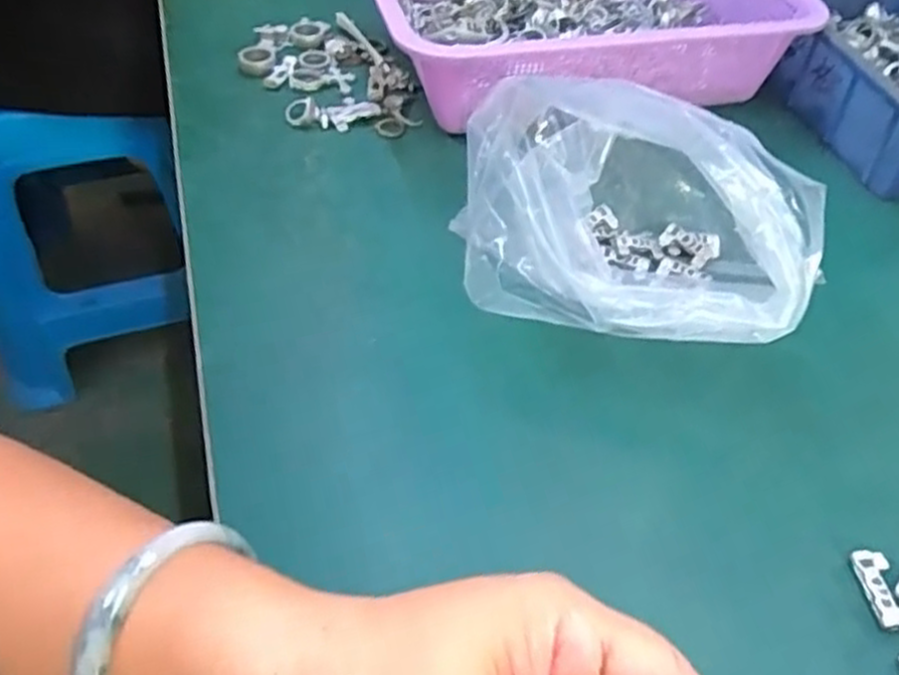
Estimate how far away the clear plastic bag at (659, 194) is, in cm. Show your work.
Endpoints: (450, 225), (823, 222)
Real size: about 19.5 cm
Apparent size = sqrt((823 - 450)^2 + (225 - 222)^2) = 373 px
Focal length: about 760 px
Depth = focal length * real size / apparent size = 760 * 19.5 / 373 = 39.7 cm
